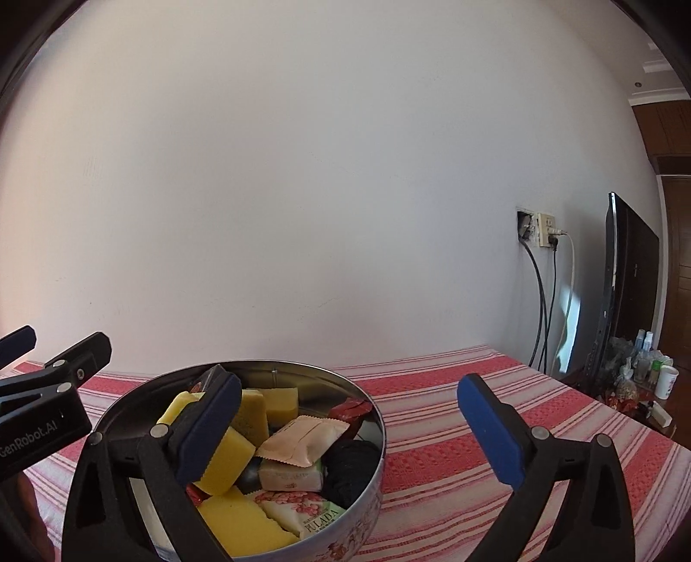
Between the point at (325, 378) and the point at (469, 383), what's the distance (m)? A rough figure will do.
0.21 m
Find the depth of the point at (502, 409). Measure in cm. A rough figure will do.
8 cm
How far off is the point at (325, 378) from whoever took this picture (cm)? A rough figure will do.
29 cm
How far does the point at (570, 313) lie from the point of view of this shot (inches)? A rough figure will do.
24 in
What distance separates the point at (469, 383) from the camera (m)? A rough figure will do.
0.10 m
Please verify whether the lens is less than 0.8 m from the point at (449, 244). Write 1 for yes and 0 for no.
1
